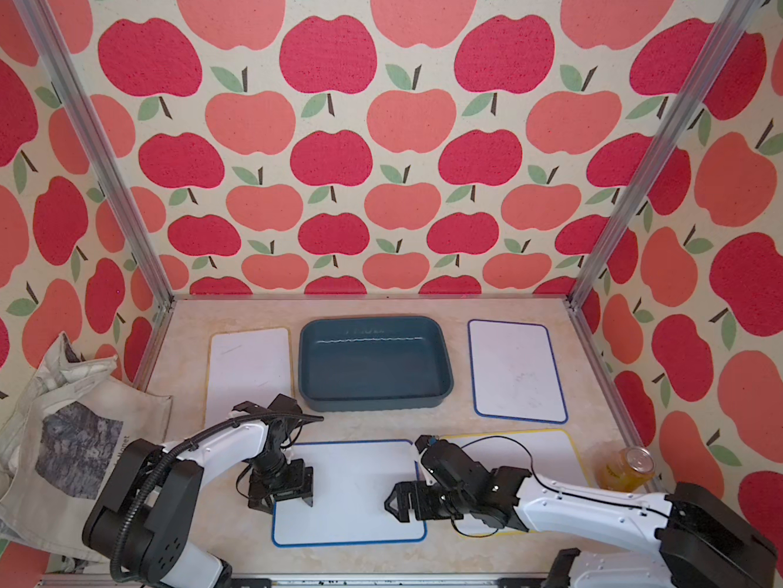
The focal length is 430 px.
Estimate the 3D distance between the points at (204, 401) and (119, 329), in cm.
28.2
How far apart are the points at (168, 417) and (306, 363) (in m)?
0.34
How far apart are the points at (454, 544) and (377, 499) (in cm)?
16.7
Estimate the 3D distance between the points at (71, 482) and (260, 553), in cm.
37.4
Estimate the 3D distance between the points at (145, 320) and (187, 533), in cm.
85.1
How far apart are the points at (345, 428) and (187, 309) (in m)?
0.58
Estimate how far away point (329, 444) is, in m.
0.95
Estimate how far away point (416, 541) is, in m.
0.82
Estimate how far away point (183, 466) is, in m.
0.47
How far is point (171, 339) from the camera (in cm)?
114.1
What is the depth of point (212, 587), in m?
0.64
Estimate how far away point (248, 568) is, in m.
0.80
